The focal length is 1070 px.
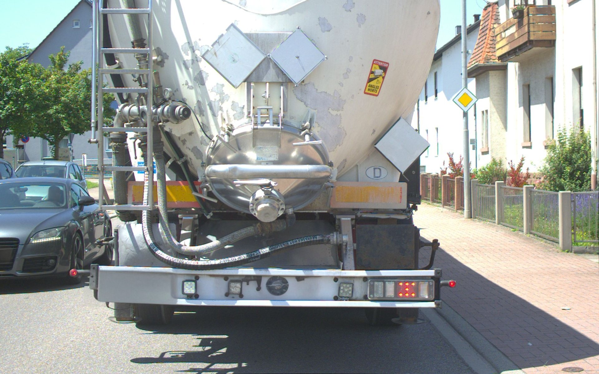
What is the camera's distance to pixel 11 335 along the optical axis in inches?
374

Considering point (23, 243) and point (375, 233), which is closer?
point (375, 233)

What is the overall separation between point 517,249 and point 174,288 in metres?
10.3

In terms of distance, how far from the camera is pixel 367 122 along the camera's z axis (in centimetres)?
734

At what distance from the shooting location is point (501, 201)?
22008mm

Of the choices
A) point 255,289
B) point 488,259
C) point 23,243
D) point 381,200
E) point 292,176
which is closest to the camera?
point 292,176

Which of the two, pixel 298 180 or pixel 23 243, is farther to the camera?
pixel 23 243

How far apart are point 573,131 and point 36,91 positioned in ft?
51.0

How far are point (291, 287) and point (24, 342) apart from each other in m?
3.03

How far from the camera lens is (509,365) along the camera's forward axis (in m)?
7.94

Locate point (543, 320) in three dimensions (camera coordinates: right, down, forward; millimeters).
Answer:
(2281, 1264, 9891)

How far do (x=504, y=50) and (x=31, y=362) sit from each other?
28.4 metres

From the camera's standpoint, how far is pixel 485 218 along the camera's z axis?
23735 mm

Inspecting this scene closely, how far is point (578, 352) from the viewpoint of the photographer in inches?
327

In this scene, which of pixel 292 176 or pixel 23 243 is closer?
pixel 292 176

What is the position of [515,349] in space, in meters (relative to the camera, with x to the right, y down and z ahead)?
(1.77, 1.34, 8.65)

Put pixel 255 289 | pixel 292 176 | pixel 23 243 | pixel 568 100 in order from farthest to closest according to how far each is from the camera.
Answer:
pixel 568 100
pixel 23 243
pixel 255 289
pixel 292 176

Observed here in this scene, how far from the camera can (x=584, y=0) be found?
25.8 meters

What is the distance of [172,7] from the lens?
7.14m

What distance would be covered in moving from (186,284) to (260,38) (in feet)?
5.49

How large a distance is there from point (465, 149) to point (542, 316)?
1563 inches

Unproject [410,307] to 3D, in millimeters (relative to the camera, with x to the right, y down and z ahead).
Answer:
(736, 801, 6945)

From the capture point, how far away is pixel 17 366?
26.2ft
